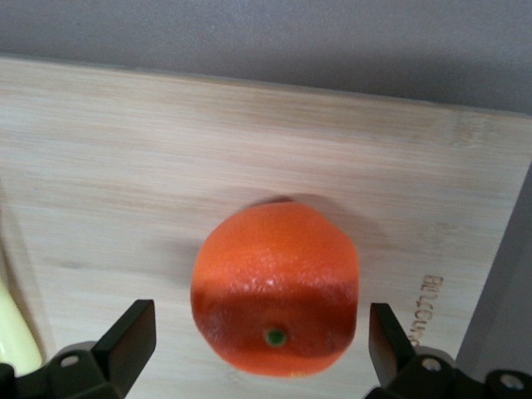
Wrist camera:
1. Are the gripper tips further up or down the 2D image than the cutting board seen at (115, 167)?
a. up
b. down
b
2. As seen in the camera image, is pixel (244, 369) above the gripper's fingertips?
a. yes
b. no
b
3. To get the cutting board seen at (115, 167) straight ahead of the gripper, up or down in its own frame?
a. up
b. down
a
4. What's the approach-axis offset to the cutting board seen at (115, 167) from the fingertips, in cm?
1.7 centimeters.
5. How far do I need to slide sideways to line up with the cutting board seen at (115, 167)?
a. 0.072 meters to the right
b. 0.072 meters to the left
b
